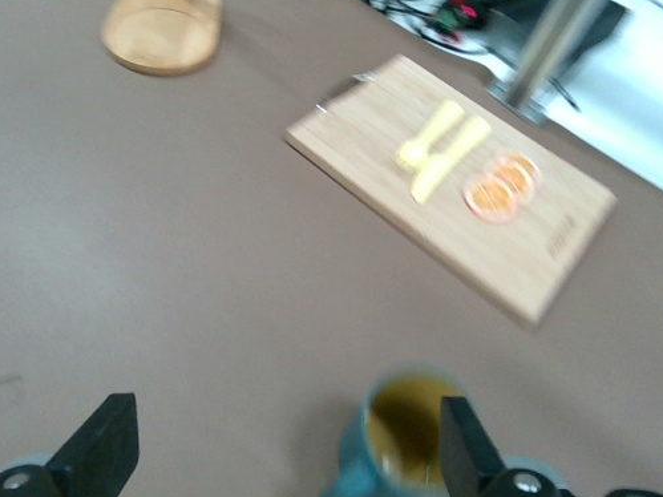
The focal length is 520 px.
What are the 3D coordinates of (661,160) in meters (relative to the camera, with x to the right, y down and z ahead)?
(0.464, -0.125, 0.726)

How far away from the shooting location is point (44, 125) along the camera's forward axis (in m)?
0.539

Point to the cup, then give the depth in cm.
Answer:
(403, 451), 41.0 cm

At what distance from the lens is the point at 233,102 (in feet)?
2.013

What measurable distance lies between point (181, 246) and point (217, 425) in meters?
0.173

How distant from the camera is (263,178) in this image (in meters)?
0.558

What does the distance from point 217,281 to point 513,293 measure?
291 millimetres

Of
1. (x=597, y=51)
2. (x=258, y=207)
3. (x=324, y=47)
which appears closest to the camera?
(x=258, y=207)

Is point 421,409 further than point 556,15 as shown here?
No

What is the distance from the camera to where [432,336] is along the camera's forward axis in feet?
1.609

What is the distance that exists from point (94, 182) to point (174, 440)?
0.270 meters

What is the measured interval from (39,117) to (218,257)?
26.2cm

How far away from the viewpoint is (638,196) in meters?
0.663

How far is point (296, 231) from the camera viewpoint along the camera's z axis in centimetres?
52.6

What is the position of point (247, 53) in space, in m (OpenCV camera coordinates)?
(-0.111, -0.258, 0.671)

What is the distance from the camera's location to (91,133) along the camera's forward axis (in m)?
0.544

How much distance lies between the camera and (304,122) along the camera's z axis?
23.39 inches

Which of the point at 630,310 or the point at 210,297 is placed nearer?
the point at 210,297
